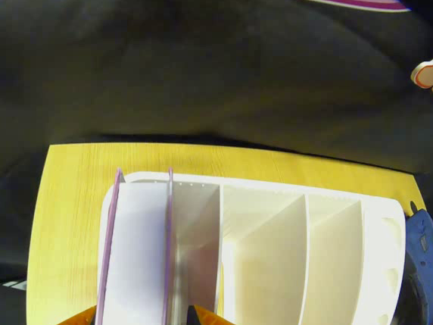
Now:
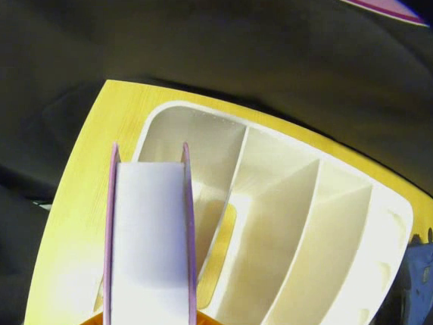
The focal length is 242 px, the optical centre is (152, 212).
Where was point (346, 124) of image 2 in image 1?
[308, 136]
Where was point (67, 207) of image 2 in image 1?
[45, 296]
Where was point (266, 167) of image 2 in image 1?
[250, 213]
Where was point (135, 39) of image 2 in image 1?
[70, 94]
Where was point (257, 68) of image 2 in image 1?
[210, 102]
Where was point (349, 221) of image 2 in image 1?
[347, 240]
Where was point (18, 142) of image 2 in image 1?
out of view
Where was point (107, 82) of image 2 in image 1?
[51, 147]
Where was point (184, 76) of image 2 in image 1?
[131, 127]
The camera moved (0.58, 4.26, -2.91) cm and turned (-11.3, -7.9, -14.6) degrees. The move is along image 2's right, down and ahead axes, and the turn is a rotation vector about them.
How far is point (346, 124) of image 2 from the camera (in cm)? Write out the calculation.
Same point in image 1: (308, 136)
Lens distortion: too large to triangulate
Depth ≈ 27.8 cm
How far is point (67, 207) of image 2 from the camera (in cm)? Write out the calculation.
Same point in image 1: (45, 296)
Lens distortion: too large to triangulate
Depth ≈ 34.5 cm
